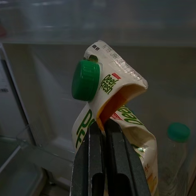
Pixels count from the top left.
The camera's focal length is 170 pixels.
What's the z-distance of the green cap at pixel (85, 81) from the camera, in centimetres?

9 cm

Given the spot at (129, 122) and the spot at (19, 155), return the one farther from the camera.

the spot at (19, 155)

For the log: distance between the green cap at pixel (85, 81) and the spot at (19, 155), in centimetres?

50 cm

how far away is the spot at (176, 137) from the camera in this shot
Answer in centimetres.

23 cm

what depth is the spot at (83, 128) at
Answer in centimetres.

13 cm

Can you tell me which is farther away, the spot at (183, 136) or the spot at (145, 136)?

the spot at (183, 136)

How far is the spot at (50, 111) from where the picture was taken, in centimetres?

45 cm

What is the direct line distance between the spot at (83, 128) and the spot at (129, 122), in centimetres?

4 cm

